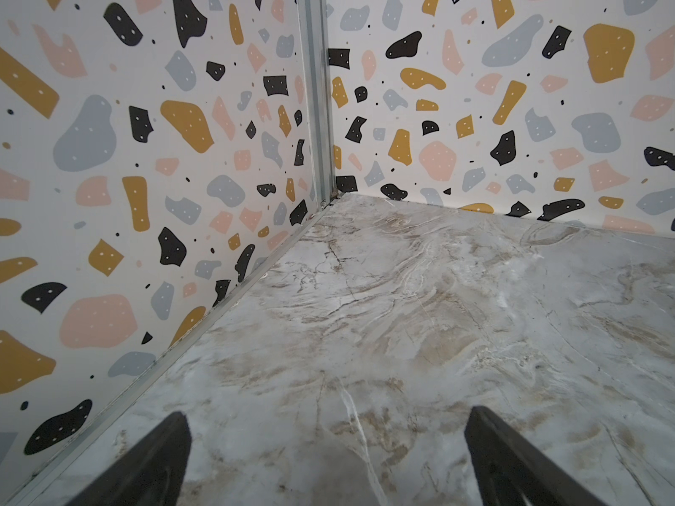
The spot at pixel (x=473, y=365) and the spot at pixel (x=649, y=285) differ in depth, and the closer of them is the spot at pixel (x=473, y=365).
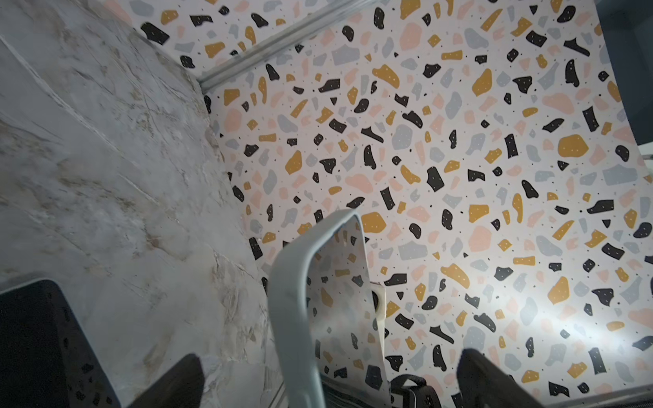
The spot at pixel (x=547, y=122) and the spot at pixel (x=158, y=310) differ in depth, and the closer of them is the spot at pixel (x=158, y=310).
